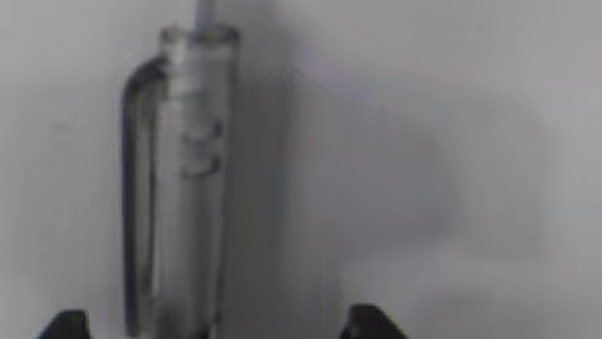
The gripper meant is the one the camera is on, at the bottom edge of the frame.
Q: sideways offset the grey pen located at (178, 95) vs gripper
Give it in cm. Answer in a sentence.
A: It's 0.4 cm to the left.
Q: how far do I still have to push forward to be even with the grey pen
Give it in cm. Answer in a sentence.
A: The grey pen is 0.6 cm ahead.
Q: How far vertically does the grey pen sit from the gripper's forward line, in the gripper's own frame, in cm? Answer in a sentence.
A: Jog 3.4 cm up.
